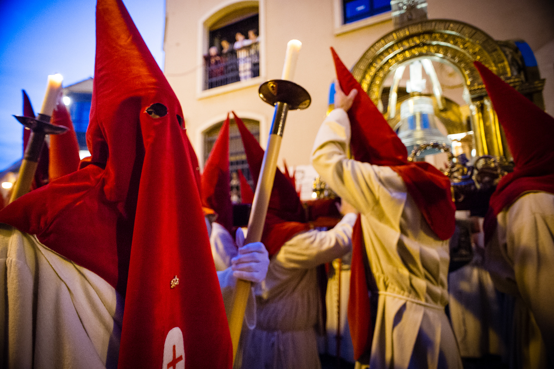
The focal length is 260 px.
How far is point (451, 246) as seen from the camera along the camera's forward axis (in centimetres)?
189

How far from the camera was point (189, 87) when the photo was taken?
20.9 ft

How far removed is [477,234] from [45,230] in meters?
2.78

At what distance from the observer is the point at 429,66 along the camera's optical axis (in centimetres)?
243

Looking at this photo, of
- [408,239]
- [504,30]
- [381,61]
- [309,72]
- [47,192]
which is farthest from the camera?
[309,72]

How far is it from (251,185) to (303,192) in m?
2.10

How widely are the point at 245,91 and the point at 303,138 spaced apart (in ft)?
6.16

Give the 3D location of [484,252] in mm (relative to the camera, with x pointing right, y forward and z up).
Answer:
(1531, 1953, -499)

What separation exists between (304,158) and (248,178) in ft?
4.81

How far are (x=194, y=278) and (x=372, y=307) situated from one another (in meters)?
1.22

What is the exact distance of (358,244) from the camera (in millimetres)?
1393

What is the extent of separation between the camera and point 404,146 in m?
1.38

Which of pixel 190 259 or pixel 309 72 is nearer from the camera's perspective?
pixel 190 259

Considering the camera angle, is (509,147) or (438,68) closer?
(509,147)

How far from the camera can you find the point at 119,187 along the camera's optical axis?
2.13 ft

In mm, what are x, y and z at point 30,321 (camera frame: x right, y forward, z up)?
(-449, 482, -250)

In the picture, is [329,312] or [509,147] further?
[329,312]

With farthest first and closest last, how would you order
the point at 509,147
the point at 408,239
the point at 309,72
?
the point at 309,72, the point at 509,147, the point at 408,239

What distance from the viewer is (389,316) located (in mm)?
1229

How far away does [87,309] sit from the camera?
568 mm

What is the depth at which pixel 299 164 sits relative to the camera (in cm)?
495

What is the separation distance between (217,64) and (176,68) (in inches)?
41.2

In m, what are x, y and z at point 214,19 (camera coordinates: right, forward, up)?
(-1.54, 6.48, 4.04)
